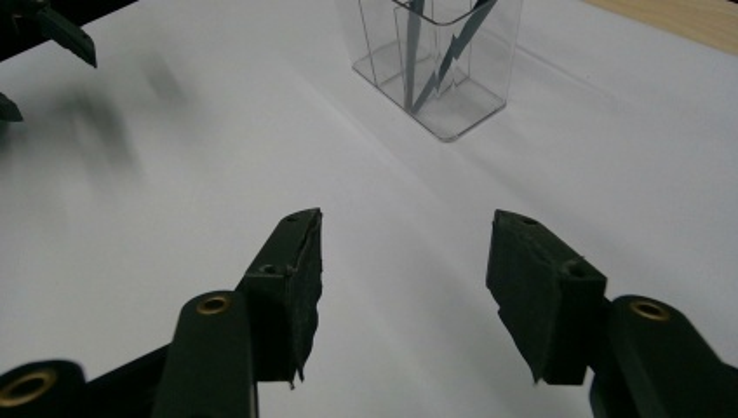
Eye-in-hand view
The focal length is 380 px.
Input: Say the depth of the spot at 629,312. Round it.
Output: Depth: 6 cm.
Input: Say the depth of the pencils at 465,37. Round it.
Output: Depth: 20 cm.
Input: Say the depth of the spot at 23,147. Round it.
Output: Depth: 36 cm.
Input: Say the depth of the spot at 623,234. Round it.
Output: Depth: 20 cm.
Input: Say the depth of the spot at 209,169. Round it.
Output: Depth: 29 cm.
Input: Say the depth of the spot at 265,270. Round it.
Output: Depth: 7 cm.
